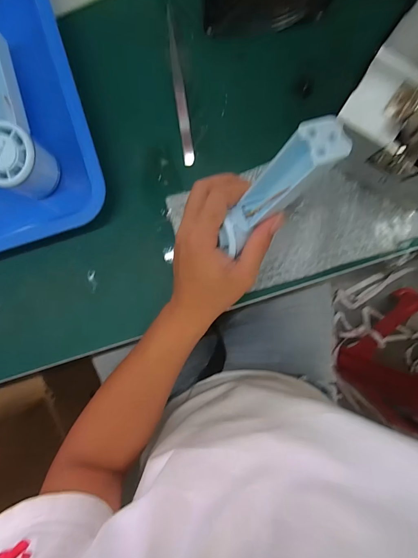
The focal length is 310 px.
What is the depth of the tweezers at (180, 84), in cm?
32.1
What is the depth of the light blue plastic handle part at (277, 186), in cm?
23.7
